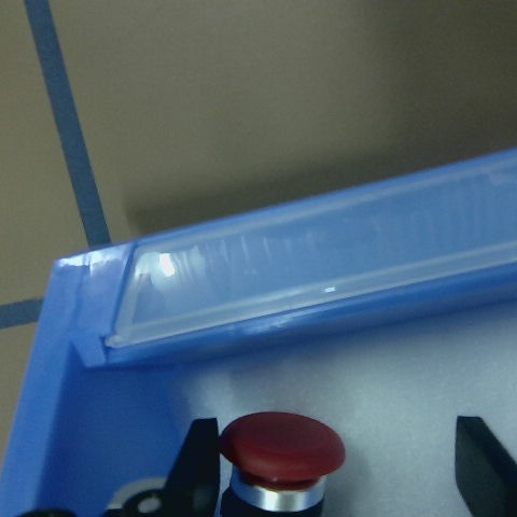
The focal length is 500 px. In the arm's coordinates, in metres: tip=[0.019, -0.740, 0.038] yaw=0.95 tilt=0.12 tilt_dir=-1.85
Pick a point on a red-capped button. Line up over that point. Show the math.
Red-capped button: pixel (282, 449)
Going straight down, the gripper lands at: (334, 439)
Gap right in the picture ≈ -0.014 m
Gap up in the picture ≈ 0.007 m (as if seen from straight overhead; perspective puts the point's pixel below the landing spot)
Picture right, in the arm's axes = (cos(yaw), sin(yaw)) = (cos(0.95), sin(0.95)) = (0.582, 0.813)
Picture up, in the arm's axes = (-sin(yaw), cos(yaw)) = (-0.813, 0.582)
Move = gap right × picture right + gap up × picture up = -0.014 × (0.582, 0.813) + 0.007 × (-0.813, 0.582) = (-0.014, -0.007) m
New position = tip + move = (0.019, -0.740) + (-0.014, -0.007) = (0.005, -0.747) m
Length of the move = √((-0.014)² + (-0.007)²) = 0.016 m
Lined up already (within 0.02 m)? 0.016 < 0.02, so yes
